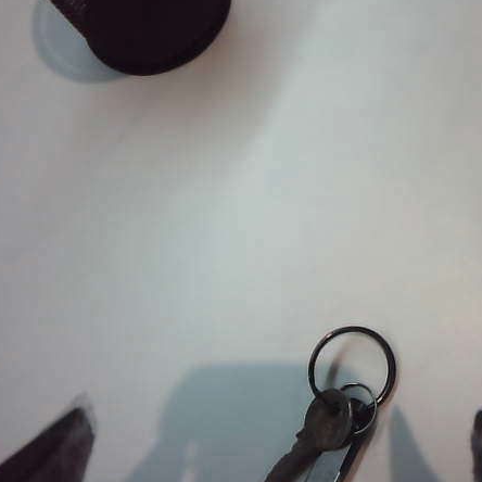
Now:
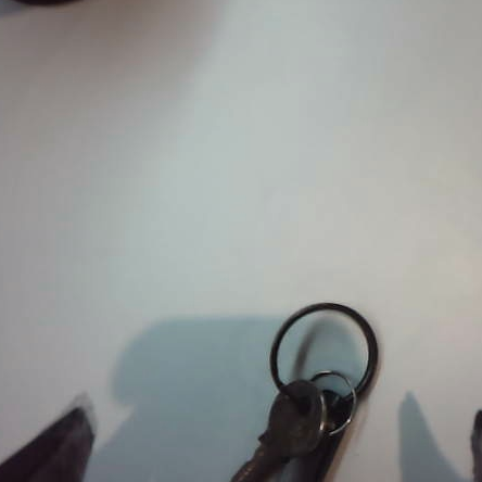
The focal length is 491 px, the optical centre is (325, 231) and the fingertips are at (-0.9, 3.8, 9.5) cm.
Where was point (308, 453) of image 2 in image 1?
[337, 448]
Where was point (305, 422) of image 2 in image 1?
[335, 423]
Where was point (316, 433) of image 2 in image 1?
[343, 433]
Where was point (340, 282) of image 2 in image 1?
[367, 307]
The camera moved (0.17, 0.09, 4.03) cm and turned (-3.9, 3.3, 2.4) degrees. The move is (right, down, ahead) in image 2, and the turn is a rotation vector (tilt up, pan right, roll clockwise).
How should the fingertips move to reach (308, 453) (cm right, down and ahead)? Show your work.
In image 1: (337, 448)
Lens distortion: small
With the camera's turn undone = (337, 448) rotated by (3.9, -3.3, -2.4) degrees = (317, 409)
Disparity in y = 409 - 453 = -44 px
Pixels from centre = 409 - 231 = 178 px
Depth = (focal length × move down - pixels from centre × move ahead) / disparity = (491 × 0.09 - 178 × 4.03) / (-44) = (44.19 - 717.34) / (-44) = -673.15 / (-44) = 15.3 cm
Right of the camera = (x - centre x) × depth / focal length = (308 - 325) × 15.3 / 491 = -0.5 cm
Down from the camera = (y - centre y) × depth / focal length = (453 - 231) × 15.3 / 491 = 6.9 cm
Offset = (right, down, depth) - fingertips = (-0.5, 6.9, 15.3) - (-0.9, 3.8, 9.5) = (0.4, 3.1, 5.8) cm
Between the fingers? no
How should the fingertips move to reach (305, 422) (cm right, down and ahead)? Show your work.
In image 1: (335, 423)
Lens distortion: small
With the camera's turn undone = (335, 423) rotated by (3.9, -3.3, -2.4) degrees = (314, 385)
Disparity in y = 385 - 422 = -37 px
Pixels from centre = 385 - 231 = 154 px
Depth = (focal length × move down - pixels from centre × move ahead) / disparity = (491 × 0.09 - 154 × 4.03) / (-37) = (44.19 - 620.62) / (-37) = -576.43 / (-37) = 15.6 cm
Right of the camera = (x - centre x) × depth / focal length = (305 - 325) × 15.6 / 491 = -0.6 cm
Down from the camera = (y - centre y) × depth / focal length = (422 - 231) × 15.6 / 491 = 6.1 cm
Offset = (right, down, depth) - fingertips = (-0.6, 6.1, 15.6) - (-0.9, 3.8, 9.5) = (0.3, 2.3, 6.1) cm
Between the fingers? no
